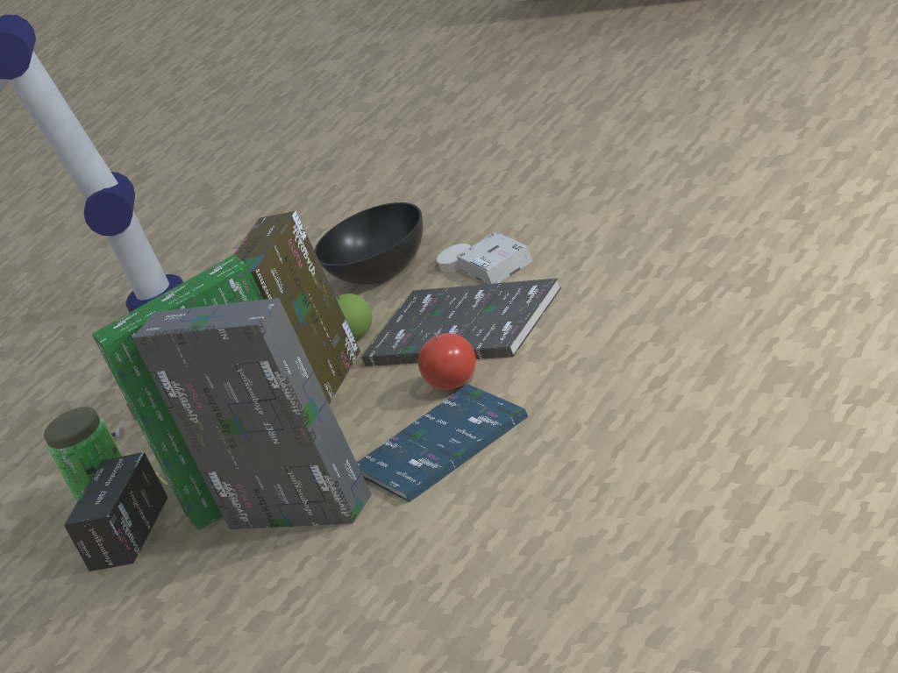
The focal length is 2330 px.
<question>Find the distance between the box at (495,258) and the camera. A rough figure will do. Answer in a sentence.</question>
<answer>Relative to the camera, the box at (495,258) sits at a depth of 3.2 m.</answer>
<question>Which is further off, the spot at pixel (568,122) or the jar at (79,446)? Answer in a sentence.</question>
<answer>Looking at the spot at pixel (568,122) and the jar at (79,446), the one further back is the spot at pixel (568,122).</answer>
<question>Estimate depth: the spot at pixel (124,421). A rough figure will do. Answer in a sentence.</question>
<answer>The spot at pixel (124,421) has a depth from the camera of 3.2 m.</answer>
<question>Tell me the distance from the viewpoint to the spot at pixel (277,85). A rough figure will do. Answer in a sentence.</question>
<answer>In camera coordinates, the spot at pixel (277,85) has a depth of 4.1 m.</answer>
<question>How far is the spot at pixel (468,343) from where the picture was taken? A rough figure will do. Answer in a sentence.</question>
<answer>The camera is separated from the spot at pixel (468,343) by 2.9 m.</answer>
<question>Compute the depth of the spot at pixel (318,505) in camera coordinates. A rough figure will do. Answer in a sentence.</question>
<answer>From where the picture was taken, the spot at pixel (318,505) is about 2.8 m away.</answer>
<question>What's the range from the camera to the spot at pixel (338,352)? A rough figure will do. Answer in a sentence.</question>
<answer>Looking through the camera, the spot at pixel (338,352) is about 3.1 m away.</answer>
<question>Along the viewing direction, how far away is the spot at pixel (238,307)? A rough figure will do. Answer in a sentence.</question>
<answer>The spot at pixel (238,307) has a depth from the camera of 2.7 m.</answer>
